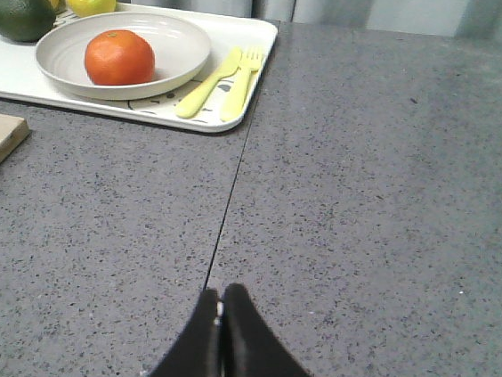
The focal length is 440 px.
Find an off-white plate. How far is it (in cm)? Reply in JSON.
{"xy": [180, 43], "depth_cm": 58.1}
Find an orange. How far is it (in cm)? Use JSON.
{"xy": [118, 56], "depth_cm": 44.0}
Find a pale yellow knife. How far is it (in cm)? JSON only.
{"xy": [193, 101], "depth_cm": 46.5}
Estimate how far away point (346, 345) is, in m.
0.275
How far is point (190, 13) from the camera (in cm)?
63.3
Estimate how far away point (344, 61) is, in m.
0.560
